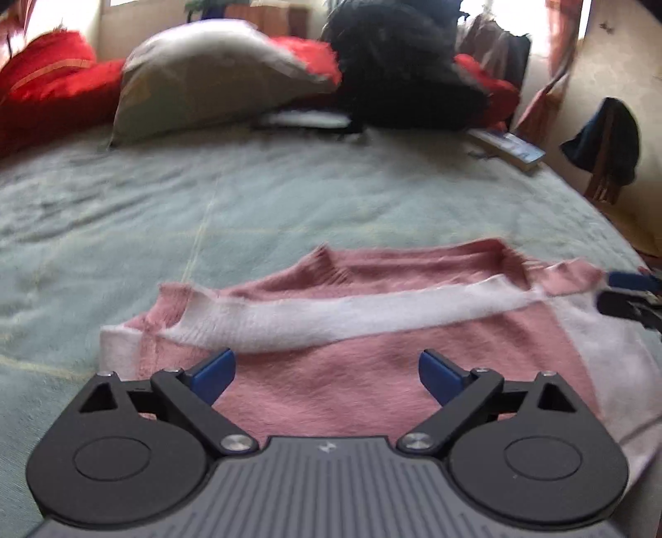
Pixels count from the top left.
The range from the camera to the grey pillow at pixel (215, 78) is 46.8 centimetres.
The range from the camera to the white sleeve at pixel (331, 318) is 18.7 centimetres.
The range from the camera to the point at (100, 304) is 18.8 centimetres.
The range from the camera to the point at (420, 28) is 53.4 centimetres.
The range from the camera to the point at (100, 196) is 29.7 centimetres.
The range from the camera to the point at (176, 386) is 8.2 centimetres.
